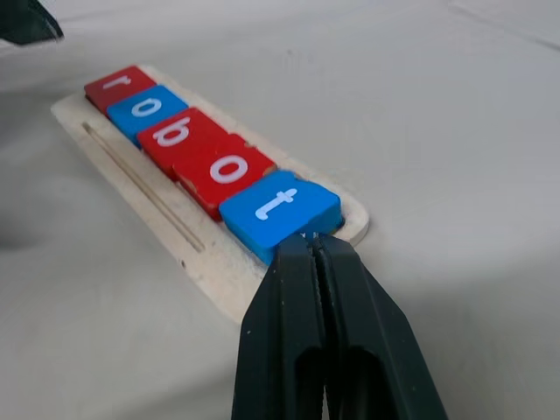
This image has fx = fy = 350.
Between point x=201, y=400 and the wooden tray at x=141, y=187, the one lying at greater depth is the wooden tray at x=141, y=187.
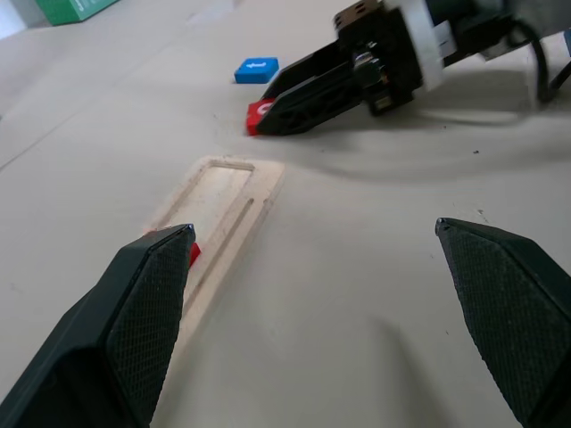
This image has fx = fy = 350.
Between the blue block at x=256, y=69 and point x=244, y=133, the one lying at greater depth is the blue block at x=256, y=69.
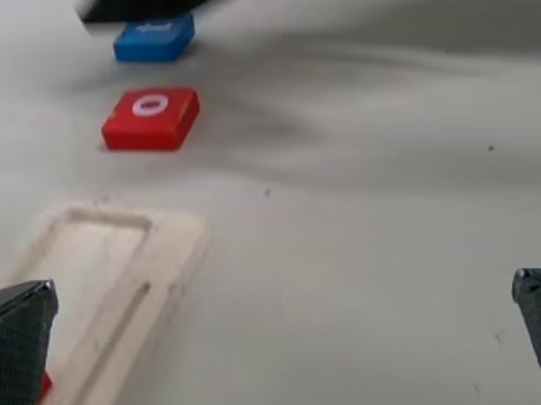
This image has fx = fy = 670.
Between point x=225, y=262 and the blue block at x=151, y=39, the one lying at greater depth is the blue block at x=151, y=39.
